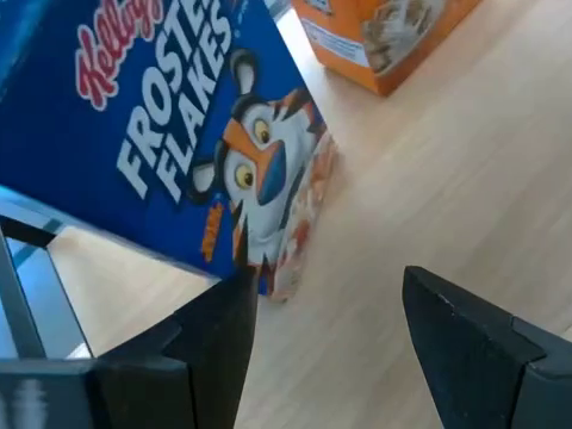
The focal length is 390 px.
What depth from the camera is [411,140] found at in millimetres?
158

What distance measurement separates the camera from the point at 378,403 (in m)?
0.128

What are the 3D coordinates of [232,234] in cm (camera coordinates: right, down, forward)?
(-1.5, 0.6, 11.2)

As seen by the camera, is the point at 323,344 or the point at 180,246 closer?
the point at 180,246

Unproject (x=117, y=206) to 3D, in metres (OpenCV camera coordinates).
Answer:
(-0.033, -0.001, 0.076)

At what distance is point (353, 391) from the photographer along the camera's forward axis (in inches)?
5.21

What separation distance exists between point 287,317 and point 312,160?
0.062 meters

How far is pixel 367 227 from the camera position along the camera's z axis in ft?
0.498

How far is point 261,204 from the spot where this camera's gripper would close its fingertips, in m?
0.035

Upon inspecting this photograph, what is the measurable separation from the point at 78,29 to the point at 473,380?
0.092m

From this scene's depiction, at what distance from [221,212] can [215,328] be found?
4.2 cm

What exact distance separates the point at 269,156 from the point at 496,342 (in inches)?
3.25

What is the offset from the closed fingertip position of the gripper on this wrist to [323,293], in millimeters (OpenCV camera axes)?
(0, 11, 40)

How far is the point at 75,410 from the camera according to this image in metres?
0.037

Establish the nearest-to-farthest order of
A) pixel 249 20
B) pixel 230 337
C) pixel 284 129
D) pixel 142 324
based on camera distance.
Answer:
pixel 230 337, pixel 249 20, pixel 284 129, pixel 142 324

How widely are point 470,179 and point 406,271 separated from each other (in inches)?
2.37

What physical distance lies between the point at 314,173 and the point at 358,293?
0.049 meters

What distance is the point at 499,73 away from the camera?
15.4cm

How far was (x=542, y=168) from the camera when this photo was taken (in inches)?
5.31

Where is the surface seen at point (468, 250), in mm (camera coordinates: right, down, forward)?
(65, 13, 134)

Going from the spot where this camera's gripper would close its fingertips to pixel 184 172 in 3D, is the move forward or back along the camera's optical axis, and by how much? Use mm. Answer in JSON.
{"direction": "back", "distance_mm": 18}

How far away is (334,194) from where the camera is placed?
0.532 ft

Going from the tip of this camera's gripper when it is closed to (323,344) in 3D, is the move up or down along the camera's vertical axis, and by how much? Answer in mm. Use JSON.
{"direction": "down", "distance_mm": 28}

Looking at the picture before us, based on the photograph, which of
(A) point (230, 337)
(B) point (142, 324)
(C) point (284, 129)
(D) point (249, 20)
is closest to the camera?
(A) point (230, 337)

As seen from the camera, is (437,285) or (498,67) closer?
(437,285)

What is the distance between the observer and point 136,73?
2.99 inches

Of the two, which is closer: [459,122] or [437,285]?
[437,285]
